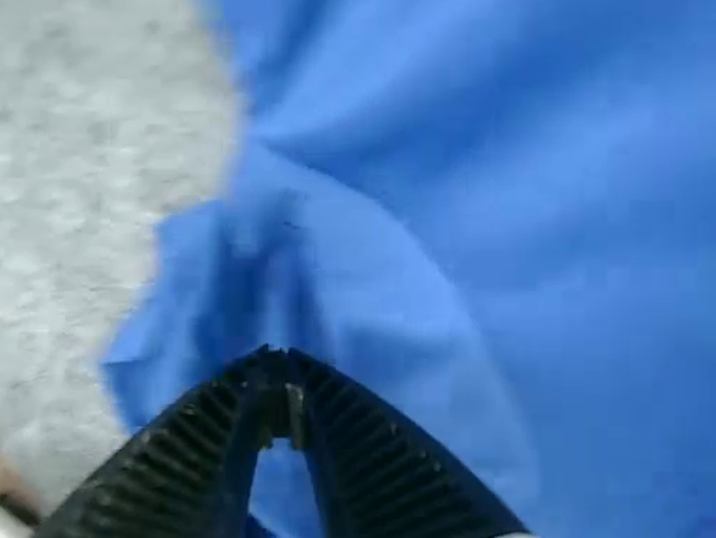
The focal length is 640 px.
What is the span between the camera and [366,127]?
0.401ft

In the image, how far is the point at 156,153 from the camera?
5.05 inches

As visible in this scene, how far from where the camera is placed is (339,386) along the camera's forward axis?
118mm

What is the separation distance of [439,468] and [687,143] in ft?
0.241

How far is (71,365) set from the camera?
0.518 feet

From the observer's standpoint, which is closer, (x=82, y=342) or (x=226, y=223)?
(x=226, y=223)

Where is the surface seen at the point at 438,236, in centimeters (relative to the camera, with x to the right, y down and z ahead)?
(1.7, -0.7, 13.4)

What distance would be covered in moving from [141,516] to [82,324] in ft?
0.257

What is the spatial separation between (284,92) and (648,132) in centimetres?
6.6

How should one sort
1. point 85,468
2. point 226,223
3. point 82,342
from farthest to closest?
point 85,468, point 82,342, point 226,223

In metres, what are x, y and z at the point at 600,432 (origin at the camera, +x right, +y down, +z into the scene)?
(0.055, 0.037, 0.149)

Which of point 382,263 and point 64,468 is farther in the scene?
point 64,468

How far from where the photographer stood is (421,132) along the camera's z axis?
0.123 m

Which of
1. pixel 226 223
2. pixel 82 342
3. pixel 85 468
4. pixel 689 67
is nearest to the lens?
pixel 689 67

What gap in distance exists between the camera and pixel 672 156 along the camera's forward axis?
12.0 cm

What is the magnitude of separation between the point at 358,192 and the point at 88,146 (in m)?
0.055

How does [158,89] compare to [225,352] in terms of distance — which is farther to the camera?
[225,352]

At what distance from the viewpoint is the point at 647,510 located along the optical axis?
15.8cm

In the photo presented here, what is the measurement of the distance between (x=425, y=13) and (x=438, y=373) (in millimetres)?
75

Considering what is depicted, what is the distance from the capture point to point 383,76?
118 millimetres

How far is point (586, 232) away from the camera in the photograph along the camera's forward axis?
0.423 ft

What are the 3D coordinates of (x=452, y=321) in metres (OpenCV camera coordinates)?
(0.020, 0.011, 0.139)
